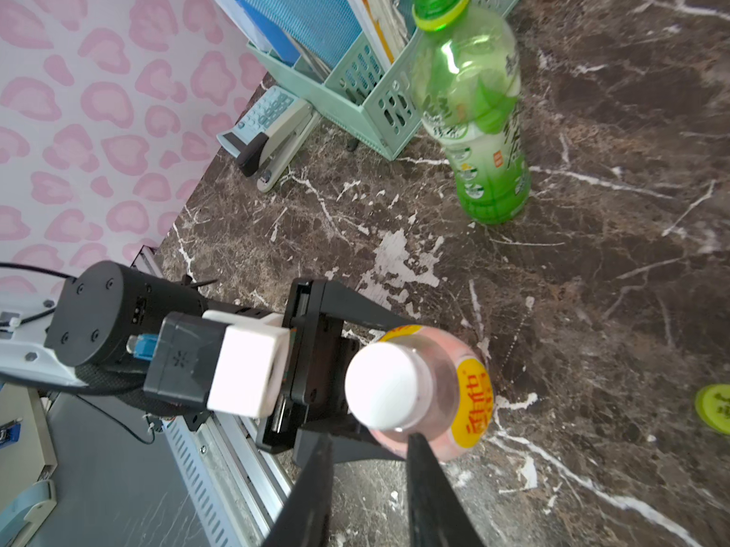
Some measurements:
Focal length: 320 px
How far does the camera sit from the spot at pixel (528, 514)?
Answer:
10.0 inches.
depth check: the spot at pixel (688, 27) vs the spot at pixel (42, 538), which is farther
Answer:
The spot at pixel (42, 538).
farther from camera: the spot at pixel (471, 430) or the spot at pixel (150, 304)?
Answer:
The spot at pixel (150, 304).
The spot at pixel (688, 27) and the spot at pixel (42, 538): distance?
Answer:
44.1 inches.
